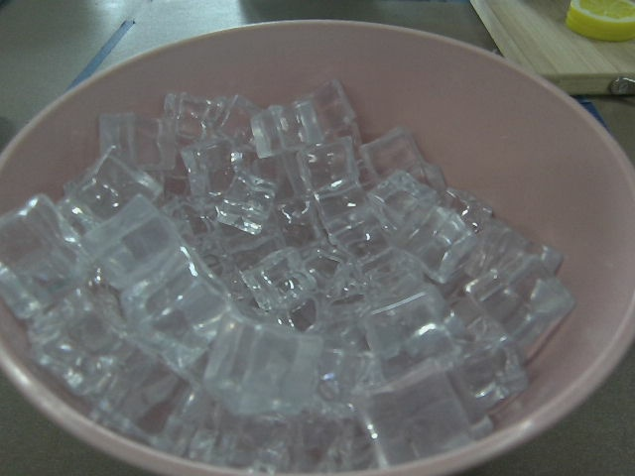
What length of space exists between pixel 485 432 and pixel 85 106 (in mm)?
177

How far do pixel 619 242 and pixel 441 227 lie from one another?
0.200 feet

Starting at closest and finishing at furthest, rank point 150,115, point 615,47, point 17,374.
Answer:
point 17,374 → point 150,115 → point 615,47

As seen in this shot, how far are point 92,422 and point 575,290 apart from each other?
0.146 m

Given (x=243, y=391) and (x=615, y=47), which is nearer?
(x=243, y=391)

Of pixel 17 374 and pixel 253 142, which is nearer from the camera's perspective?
pixel 17 374

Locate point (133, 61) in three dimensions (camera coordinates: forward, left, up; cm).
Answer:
(19.1, 7.6, 7.4)

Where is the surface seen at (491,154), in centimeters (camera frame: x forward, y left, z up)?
(20.3, -7.6, 3.8)

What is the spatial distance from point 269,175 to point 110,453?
5.35 inches

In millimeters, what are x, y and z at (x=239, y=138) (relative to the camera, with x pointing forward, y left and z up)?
(211, 36, 47)

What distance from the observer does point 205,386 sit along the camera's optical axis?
4.95 inches

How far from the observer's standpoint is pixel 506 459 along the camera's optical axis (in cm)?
17.7

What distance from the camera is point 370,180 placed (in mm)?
217

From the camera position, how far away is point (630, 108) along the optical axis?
0.341 meters

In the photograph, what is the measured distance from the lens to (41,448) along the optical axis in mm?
180

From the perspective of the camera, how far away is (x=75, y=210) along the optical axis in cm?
14.8

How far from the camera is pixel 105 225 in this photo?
0.459 feet

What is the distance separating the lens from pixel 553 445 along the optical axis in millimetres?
180

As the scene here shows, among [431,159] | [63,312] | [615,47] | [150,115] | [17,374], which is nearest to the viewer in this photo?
[17,374]

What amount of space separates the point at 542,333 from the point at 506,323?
0.011 meters

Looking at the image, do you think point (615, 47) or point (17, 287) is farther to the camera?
point (615, 47)

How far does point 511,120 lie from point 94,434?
184 millimetres

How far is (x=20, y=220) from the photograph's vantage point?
0.406ft
